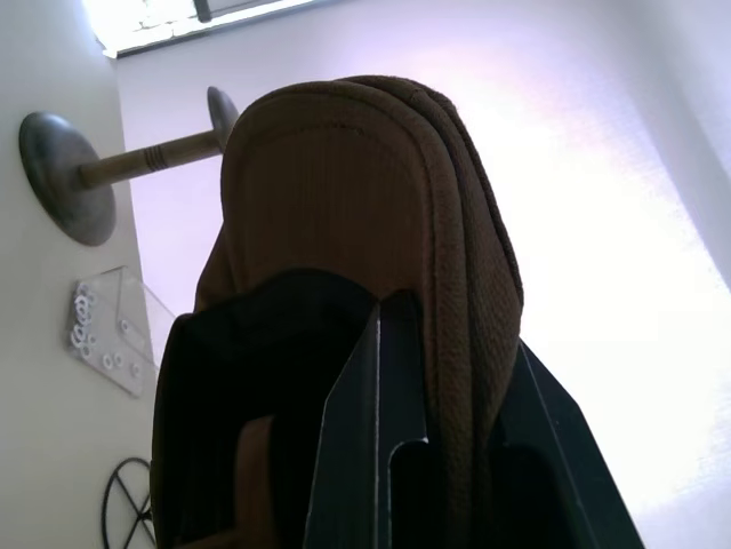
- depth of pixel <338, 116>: 10.2 centimetres
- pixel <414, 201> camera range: 8.3 centimetres
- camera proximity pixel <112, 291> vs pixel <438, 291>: Pixel <438, 291>
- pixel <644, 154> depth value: 91.3 centimetres
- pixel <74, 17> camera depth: 64.6 centimetres
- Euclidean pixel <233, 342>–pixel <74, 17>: 74.1 centimetres
